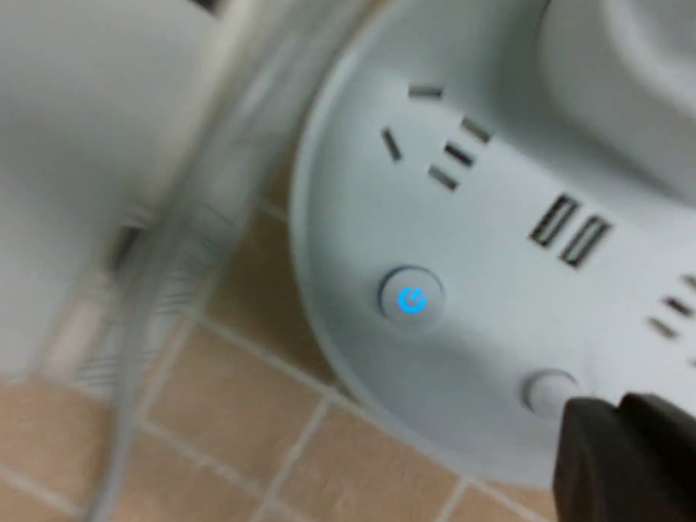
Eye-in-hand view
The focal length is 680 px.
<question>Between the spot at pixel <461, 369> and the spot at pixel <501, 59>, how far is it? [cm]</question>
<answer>7.5 cm</answer>
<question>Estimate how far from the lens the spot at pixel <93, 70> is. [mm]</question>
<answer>161 mm</answer>
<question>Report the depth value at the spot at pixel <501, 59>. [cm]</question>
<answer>15.6 cm</answer>
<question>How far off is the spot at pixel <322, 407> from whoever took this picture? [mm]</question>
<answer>209 mm</answer>
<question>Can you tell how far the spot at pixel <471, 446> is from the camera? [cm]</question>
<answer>17.7 cm</answer>
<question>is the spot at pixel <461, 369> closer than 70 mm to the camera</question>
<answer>nope</answer>
